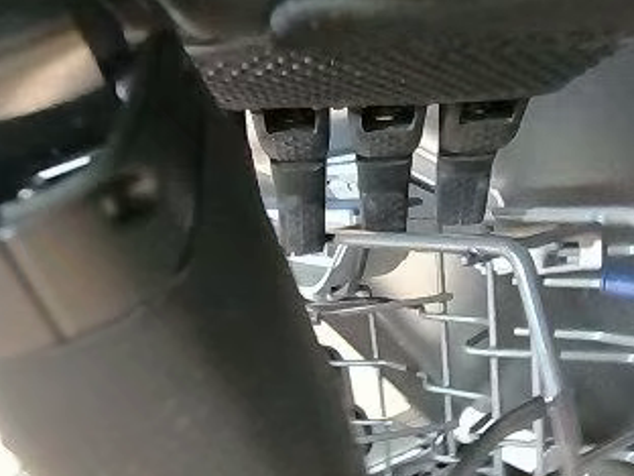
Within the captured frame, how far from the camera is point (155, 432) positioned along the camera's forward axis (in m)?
0.063

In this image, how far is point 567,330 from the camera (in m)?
0.248

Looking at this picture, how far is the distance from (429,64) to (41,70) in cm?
4.1

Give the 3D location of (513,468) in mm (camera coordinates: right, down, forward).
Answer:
(91, 105, 266)

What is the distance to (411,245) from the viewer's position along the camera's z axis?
0.158 m

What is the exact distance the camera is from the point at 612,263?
23.0cm

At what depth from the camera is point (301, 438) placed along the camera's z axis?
0.072 metres

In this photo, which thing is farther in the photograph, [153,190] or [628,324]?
[628,324]

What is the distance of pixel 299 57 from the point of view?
0.070 meters

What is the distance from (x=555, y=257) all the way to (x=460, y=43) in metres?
0.194

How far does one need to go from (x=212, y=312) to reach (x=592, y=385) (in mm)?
237

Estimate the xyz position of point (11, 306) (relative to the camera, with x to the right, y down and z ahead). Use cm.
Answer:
(-2.7, 0.6, 5.5)

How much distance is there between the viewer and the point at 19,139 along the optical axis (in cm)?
5.8

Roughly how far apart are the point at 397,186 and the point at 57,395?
0.105m

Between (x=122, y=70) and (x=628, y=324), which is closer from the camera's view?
(x=122, y=70)

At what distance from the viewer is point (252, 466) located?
68 mm

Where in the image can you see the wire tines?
[565,385]

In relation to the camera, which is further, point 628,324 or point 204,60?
point 628,324
